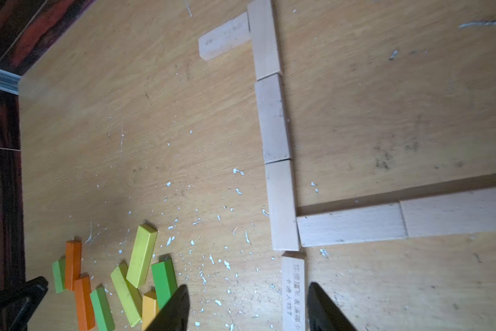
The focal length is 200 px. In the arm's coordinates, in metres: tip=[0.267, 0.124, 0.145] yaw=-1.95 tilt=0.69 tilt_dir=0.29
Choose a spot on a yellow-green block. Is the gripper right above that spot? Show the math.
Yellow-green block: pixel (146, 234)
Where the gripper would land: (298, 240)
Error right in the image ≈ -0.227 m
Error up in the image ≈ -0.015 m, after correcting for the viewing angle (in raw pixels, the point is above the landing spot)
Image right, in the arm's axes = (cos(yaw), sin(yaw)) = (cos(-1.95), sin(-1.95)) = (-0.370, -0.929)
Image up, in the arm's axes = (-sin(yaw), cos(yaw)) = (0.929, -0.370)
Move = error right × image right + error up × image up = -0.227 × (-0.370, -0.929) + (-0.015) × (0.929, -0.370) = (0.070, 0.216) m
Goal = tip + move = (0.267, 0.124) + (0.070, 0.216) = (0.337, 0.340) m
Distance to move = √(0.070² + 0.216²) = 0.227 m
Lined up (within 0.02 m)? 0.227 ≥ 0.02, so no
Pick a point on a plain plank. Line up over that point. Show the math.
Plain plank: pixel (371, 223)
Where the gripper would land: (298, 240)
Error right in the image ≈ 0.064 m
Error up in the image ≈ 0.021 m
Image right, in the arm's axes = (cos(yaw), sin(yaw)) = (cos(-1.95), sin(-1.95)) = (-0.370, -0.929)
Image up, in the arm's axes = (-sin(yaw), cos(yaw)) = (0.929, -0.370)
Move = error right × image right + error up × image up = 0.064 × (-0.370, -0.929) + 0.021 × (0.929, -0.370) = (-0.004, -0.067) m
Goal = tip + move = (0.267, 0.124) + (-0.004, -0.067) = (0.263, 0.057) m
Distance to move = √((-0.004)² + (-0.067)²) = 0.067 m
Lined up to begin with (within 0.02 m)? 0.067 ≥ 0.02, so no
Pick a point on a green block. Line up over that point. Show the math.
Green block: pixel (104, 321)
Where the gripper would land: (298, 240)
Error right in the image ≈ -0.336 m
Error up in the image ≈ -0.165 m
Image right, in the arm's axes = (cos(yaw), sin(yaw)) = (cos(-1.95), sin(-1.95)) = (-0.370, -0.929)
Image up, in the arm's axes = (-sin(yaw), cos(yaw)) = (0.929, -0.370)
Move = error right × image right + error up × image up = -0.336 × (-0.370, -0.929) + (-0.165) × (0.929, -0.370) = (-0.029, 0.373) m
Goal = tip + move = (0.267, 0.124) + (-0.029, 0.373) = (0.238, 0.497) m
Distance to move = √((-0.029)² + 0.373²) = 0.374 m
Lined up to begin with (within 0.02 m)? 0.374 ≥ 0.02, so no
